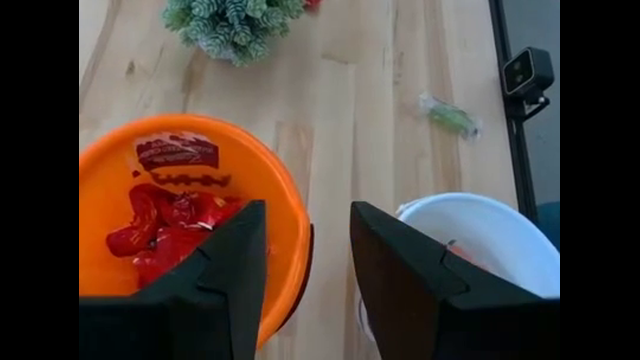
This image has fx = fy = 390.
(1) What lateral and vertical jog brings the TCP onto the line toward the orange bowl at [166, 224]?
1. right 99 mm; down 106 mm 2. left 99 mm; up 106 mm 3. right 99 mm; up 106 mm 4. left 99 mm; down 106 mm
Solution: 4.
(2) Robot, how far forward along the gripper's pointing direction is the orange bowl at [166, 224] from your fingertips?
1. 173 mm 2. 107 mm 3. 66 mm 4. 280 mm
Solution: 1.
